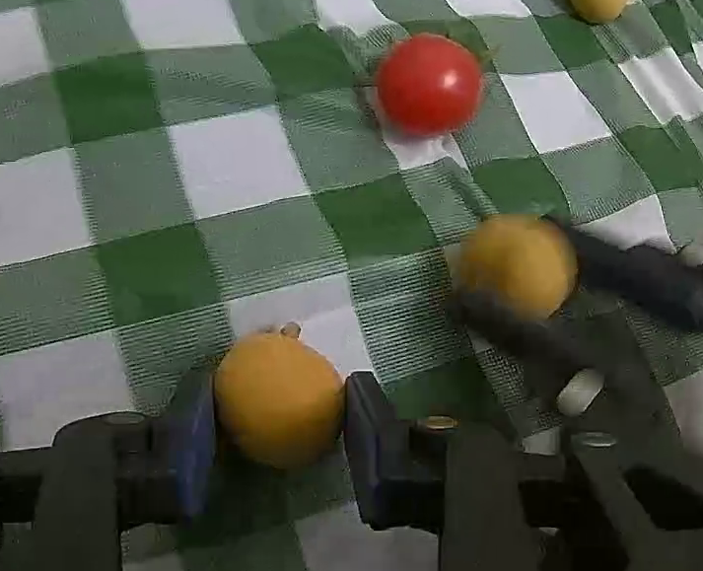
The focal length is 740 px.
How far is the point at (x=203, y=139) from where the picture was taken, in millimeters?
199 millimeters.
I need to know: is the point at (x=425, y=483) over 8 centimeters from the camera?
Yes.
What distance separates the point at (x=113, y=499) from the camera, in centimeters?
8.0 centimeters.
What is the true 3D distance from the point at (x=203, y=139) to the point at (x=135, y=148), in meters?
0.019 meters.
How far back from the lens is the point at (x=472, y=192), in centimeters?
21.1 centimeters.
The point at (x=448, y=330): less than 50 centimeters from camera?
Yes.
